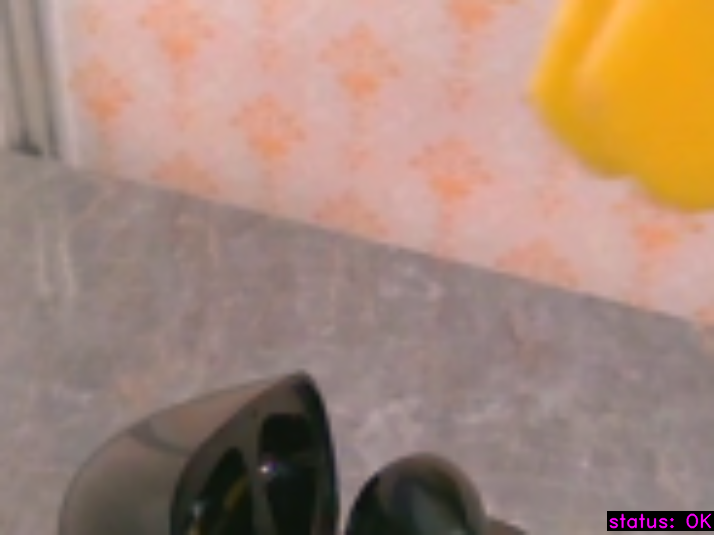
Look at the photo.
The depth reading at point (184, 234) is 27.0 inches.
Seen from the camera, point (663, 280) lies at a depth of 27.0 inches.
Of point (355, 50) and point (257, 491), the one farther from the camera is point (355, 50).
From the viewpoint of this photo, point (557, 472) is 20.0 inches away.
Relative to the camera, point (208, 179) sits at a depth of 31.5 inches.
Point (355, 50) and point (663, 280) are 10.2 inches apart.
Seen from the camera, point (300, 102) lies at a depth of 28.9 inches.
